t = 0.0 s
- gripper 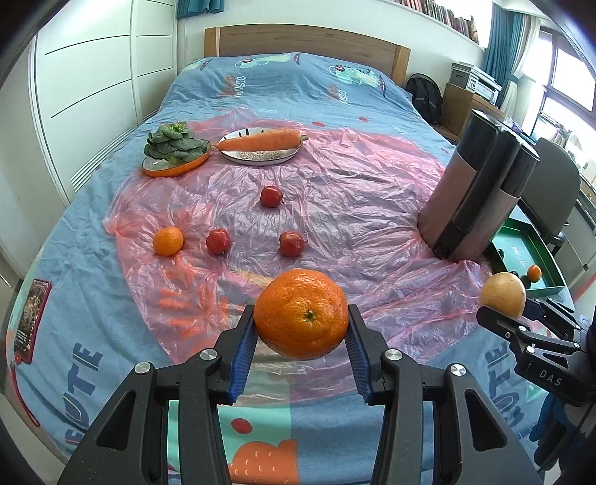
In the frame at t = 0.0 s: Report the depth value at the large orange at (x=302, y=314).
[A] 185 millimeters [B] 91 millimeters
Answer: B
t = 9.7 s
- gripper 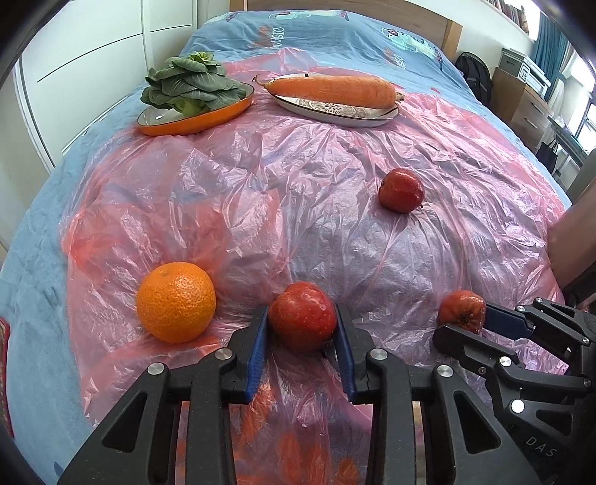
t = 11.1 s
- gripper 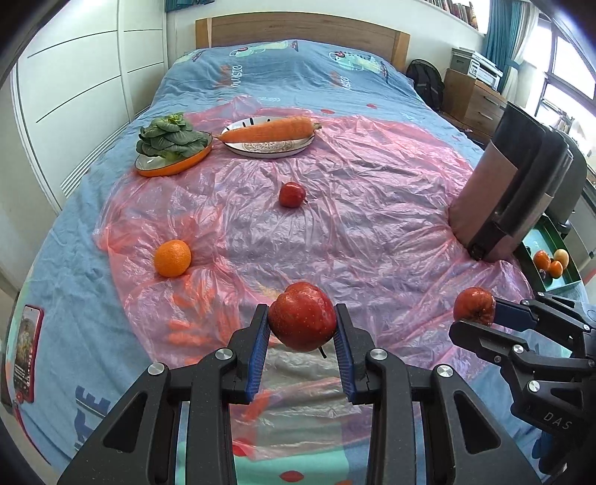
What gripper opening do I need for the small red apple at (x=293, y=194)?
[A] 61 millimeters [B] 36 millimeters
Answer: B
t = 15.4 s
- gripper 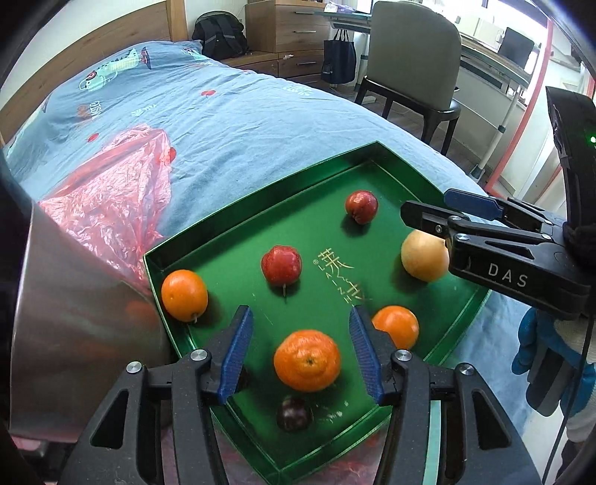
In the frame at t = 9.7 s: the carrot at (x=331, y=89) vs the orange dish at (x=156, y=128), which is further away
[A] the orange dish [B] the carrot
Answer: B
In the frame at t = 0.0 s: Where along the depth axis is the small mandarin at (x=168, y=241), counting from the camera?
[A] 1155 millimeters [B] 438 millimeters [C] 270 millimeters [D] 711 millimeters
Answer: C
